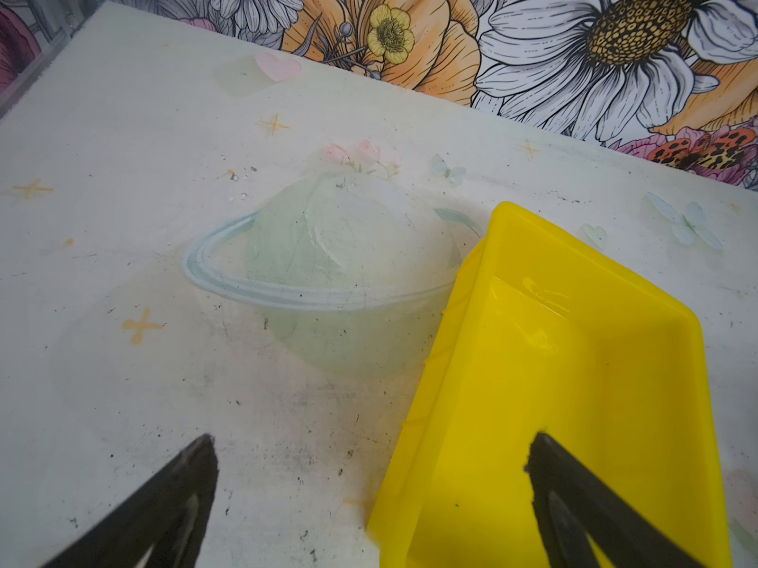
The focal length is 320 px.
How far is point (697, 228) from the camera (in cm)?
45.2
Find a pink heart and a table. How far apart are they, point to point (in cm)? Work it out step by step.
Pink heart: pixel (278, 65), depth ≈ 38.4 cm
Table: pixel (78, 393), depth ≈ 19.5 cm
Difference across the image ≈ 31.1 cm
Depth difference = 38.4 - 19.5 = 18.9 cm
Straight-line distance = sqrt(difference across the image^2 + depth difference^2) = sqrt(31.1^2 + 18.9^2) = 36.4 cm
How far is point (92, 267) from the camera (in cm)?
23.0
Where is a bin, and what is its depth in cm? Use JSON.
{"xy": [473, 343], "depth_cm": 19.6}
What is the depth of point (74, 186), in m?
0.255
